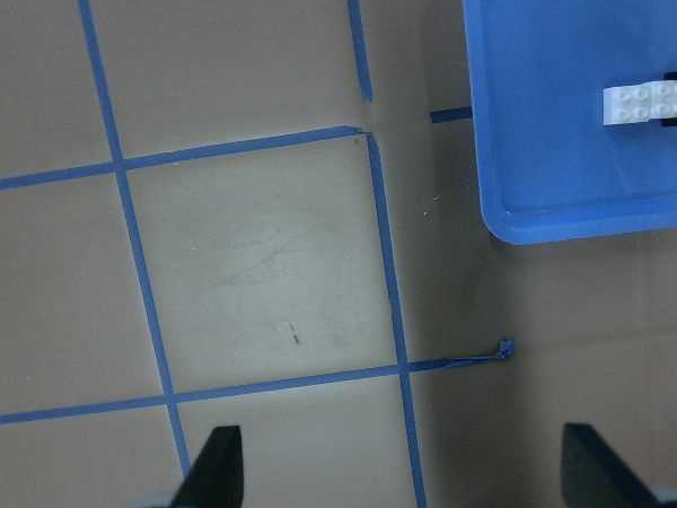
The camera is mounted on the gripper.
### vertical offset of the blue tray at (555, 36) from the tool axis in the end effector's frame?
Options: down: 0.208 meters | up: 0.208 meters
up: 0.208 meters

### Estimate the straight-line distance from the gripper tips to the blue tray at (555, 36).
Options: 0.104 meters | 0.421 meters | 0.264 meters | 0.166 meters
0.421 meters

